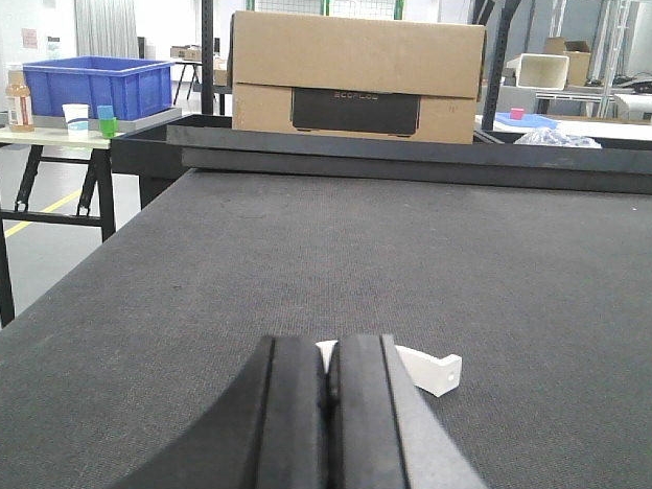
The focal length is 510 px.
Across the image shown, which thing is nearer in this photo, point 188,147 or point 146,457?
point 146,457

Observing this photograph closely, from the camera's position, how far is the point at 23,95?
4.310 ft

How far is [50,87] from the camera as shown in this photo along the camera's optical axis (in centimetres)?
136.6

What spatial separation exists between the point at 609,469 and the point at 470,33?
31.04 inches

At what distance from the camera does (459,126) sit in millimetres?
961

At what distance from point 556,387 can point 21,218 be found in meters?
1.374

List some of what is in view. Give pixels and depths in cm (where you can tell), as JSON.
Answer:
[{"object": "bottle", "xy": [18, 99], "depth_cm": 130.4}, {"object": "blue bin", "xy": [97, 83], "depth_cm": 138.5}, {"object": "white PVC pipe", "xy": [428, 369], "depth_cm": 37.7}, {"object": "big cardboard box", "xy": [355, 79], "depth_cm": 92.6}, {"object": "separate side table", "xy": [57, 136]}]

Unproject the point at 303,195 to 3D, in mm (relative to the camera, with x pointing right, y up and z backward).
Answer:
(-37, 80, -845)

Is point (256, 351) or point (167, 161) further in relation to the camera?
point (167, 161)

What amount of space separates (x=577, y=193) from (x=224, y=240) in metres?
0.671

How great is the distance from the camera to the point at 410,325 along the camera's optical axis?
471mm

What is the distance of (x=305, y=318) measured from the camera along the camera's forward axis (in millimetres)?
471

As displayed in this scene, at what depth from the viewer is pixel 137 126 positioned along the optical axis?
144.3 cm

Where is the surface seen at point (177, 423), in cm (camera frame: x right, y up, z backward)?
(-9.6, -11.5, -33.8)

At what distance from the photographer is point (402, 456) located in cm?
7.6

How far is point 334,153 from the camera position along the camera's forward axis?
93.8cm

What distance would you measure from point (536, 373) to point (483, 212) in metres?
0.438

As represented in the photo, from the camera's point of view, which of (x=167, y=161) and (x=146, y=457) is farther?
(x=167, y=161)
